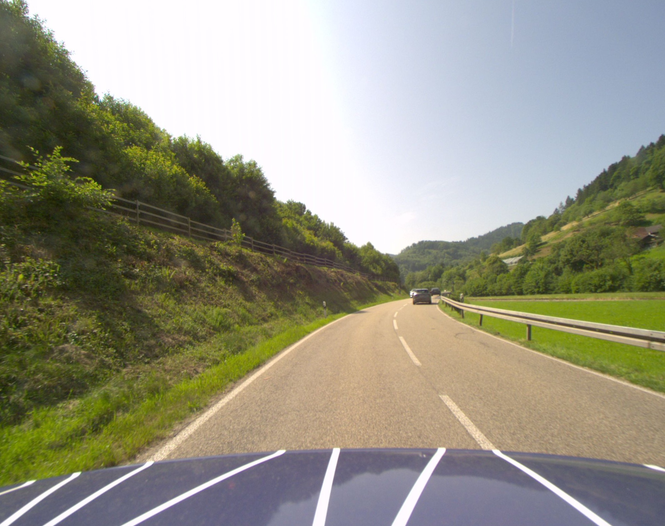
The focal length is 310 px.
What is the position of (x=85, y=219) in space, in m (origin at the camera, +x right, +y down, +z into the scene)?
(-7.35, -1.24, 9.55)

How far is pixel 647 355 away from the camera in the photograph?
4.80 meters

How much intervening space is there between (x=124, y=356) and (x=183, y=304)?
348 centimetres

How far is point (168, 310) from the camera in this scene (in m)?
8.10

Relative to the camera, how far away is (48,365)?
173 inches

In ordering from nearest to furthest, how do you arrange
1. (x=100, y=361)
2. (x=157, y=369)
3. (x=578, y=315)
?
(x=100, y=361), (x=157, y=369), (x=578, y=315)

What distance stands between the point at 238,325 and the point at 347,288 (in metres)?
21.9

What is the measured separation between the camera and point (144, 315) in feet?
23.4

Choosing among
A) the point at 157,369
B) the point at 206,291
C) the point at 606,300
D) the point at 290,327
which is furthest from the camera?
the point at 606,300

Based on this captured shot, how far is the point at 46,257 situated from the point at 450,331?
41.7 ft

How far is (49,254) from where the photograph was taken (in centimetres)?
704

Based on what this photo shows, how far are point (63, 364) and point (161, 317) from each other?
9.74 ft

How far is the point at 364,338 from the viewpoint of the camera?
10769 mm

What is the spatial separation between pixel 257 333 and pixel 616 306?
171ft

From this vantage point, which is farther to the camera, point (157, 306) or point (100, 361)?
point (157, 306)

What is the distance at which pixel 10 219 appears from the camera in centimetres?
718

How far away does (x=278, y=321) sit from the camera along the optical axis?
13.0 meters

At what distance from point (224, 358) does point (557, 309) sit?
2036 inches

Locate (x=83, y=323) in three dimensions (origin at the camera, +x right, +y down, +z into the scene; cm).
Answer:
(-450, 110, 560)

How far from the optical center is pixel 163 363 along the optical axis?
608cm

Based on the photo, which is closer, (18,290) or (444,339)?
(18,290)

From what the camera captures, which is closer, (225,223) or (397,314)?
(397,314)

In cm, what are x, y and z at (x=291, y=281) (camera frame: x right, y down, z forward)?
(-255, 126, 1936)
